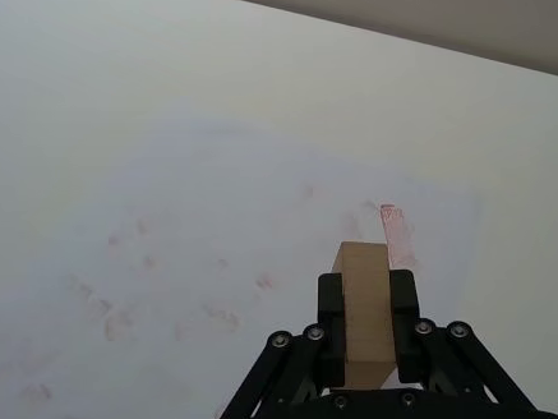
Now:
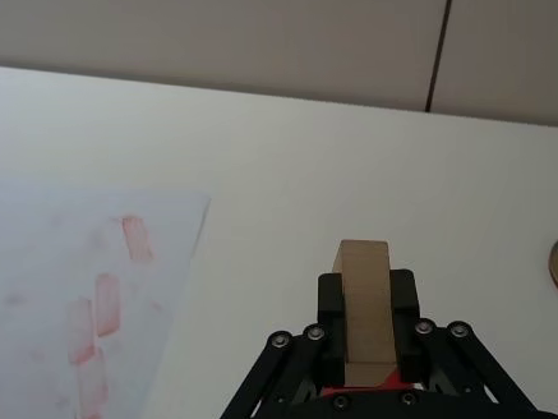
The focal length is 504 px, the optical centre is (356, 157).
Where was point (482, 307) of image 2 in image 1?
out of view
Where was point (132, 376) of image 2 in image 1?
hidden
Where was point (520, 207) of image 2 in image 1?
out of view
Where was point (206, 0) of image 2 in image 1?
out of view
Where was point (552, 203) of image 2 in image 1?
out of view
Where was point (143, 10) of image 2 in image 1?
out of view
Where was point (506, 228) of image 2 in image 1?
out of view
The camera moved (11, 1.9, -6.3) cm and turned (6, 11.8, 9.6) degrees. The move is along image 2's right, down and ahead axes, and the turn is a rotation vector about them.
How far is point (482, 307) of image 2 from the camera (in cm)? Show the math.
In image 1: out of view, so can't triangulate
Depth ≈ 34.1 cm
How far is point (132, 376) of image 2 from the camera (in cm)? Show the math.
In image 1: hidden, so can't triangulate
Depth ≈ 29.0 cm
